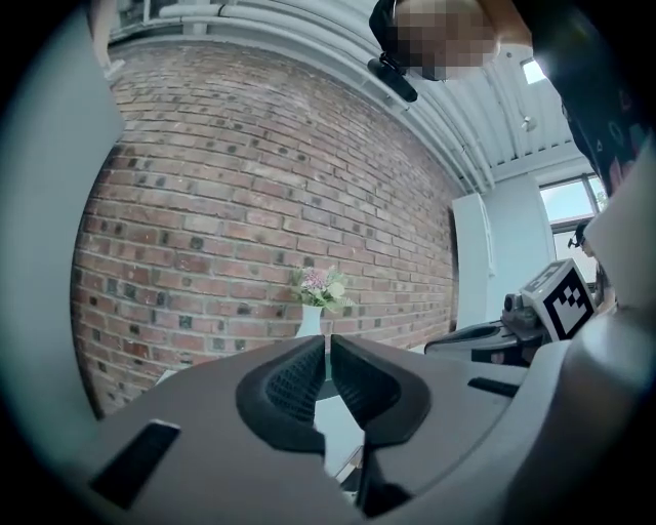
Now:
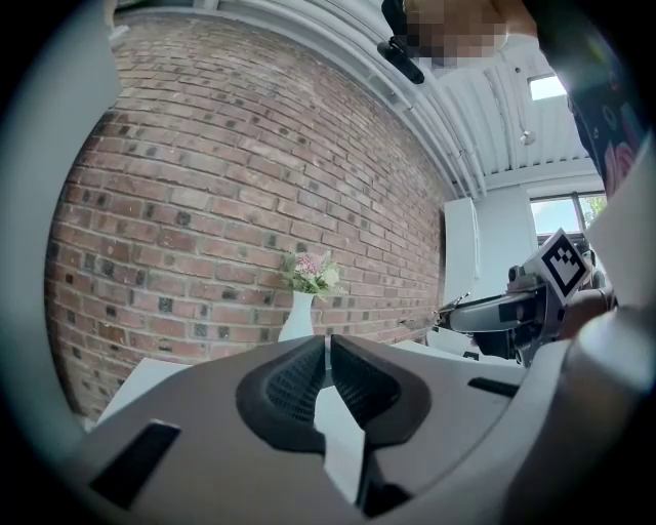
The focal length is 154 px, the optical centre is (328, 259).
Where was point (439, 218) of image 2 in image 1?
[448, 217]
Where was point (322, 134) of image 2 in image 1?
[321, 148]
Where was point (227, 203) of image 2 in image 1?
[235, 226]
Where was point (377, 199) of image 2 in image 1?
[381, 206]
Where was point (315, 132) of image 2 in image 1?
[313, 147]
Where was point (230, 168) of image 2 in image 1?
[235, 192]
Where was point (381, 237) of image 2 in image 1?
[389, 243]
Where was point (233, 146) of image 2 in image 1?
[236, 170]
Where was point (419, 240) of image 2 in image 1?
[429, 242]
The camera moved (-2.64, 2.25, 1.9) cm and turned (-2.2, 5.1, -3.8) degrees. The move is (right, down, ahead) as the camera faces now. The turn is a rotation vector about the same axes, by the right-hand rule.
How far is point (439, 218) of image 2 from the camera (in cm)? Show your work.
In image 1: (448, 217)
Lens distortion: too large to triangulate
Depth by eye ≈ 138.0 cm
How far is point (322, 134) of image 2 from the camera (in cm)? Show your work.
In image 1: (321, 148)
Lens distortion: too large to triangulate
Depth by eye ≈ 59.3 cm
